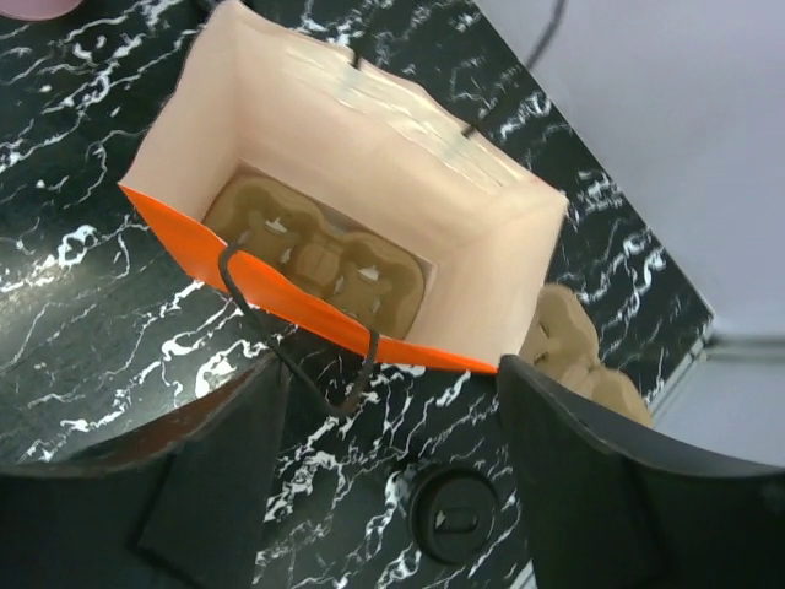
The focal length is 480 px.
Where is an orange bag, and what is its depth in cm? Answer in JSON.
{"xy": [271, 101], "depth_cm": 31.0}
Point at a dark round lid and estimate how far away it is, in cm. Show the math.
Position in the image: (454, 503)
Edge pixels: (440, 561), (463, 467)
Apparent size = sqrt((463 - 440)^2 + (561 - 467)^2) = 97 px
Real size: about 7.9 cm
Depth = focal length * real size / apparent size = 480 * 7.9 / 97 = 39.1 cm
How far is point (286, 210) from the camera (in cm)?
46.6
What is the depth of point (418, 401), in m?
0.520
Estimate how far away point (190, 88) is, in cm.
23.4
